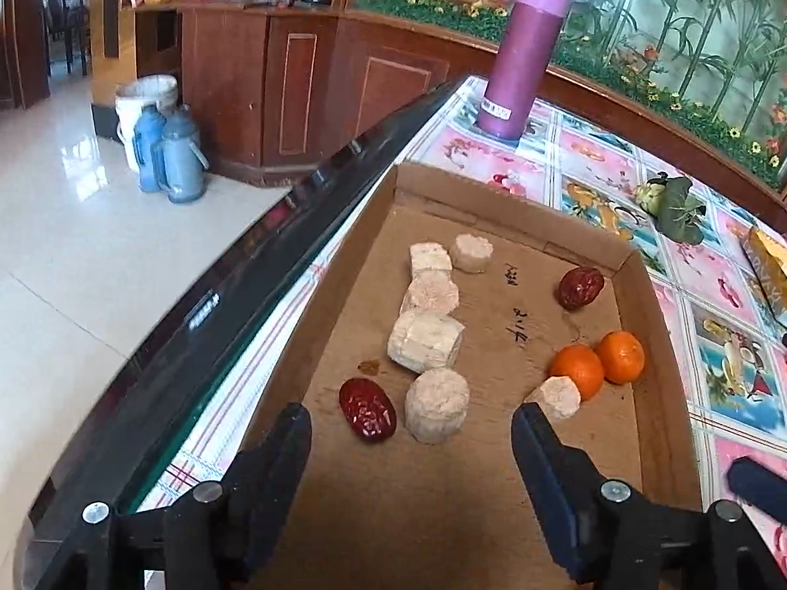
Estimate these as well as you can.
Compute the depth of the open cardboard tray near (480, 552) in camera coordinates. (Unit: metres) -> The range from the camera to the open cardboard tray near (480, 552) is 0.151 metres.
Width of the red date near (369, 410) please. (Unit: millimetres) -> Width-wise, the red date near (369, 410) comes in at 21 millimetres.
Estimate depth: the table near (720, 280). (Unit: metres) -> The range from the camera to the table near (720, 280) is 0.375 metres.
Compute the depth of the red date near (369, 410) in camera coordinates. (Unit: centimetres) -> From the viewpoint of this photo, the red date near (369, 410) is 16.9 centimetres away.
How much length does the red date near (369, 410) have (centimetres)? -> Tip to tip, the red date near (369, 410) measures about 3.1 centimetres.
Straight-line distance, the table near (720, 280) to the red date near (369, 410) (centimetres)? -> In the real scene, the table near (720, 280) and the red date near (369, 410) are separated by 43.3 centimetres, point to point.
